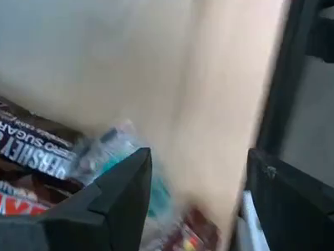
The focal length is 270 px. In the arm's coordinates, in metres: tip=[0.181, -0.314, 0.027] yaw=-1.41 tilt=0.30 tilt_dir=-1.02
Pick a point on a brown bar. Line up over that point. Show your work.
Brown bar: at (8, 133)
Where the gripper would land: (178, 135)
Gap right in the picture: about -0.077 m
Gap up in the picture: about 0.012 m
Picture right, in the arm's axes = (cos(yaw), sin(yaw)) = (cos(-1.41), sin(-1.41)) = (0.160, -0.987)
Picture up, in the arm's axes = (-sin(yaw), cos(yaw)) = (0.987, 0.160)
Move = gap right * picture right + gap up * picture up = -0.077 * (0.160, -0.987) + 0.012 * (0.987, 0.160) = (0.000, 0.078) m
Target = tip + move = (0.181, -0.314) + (0.000, 0.078) = (0.181, -0.236) m
Distance to move = sqrt(0.000^2 + 0.078^2) = 0.078 m
Lined up already (within 0.02 m)? 0.078 >= 0.02, so no
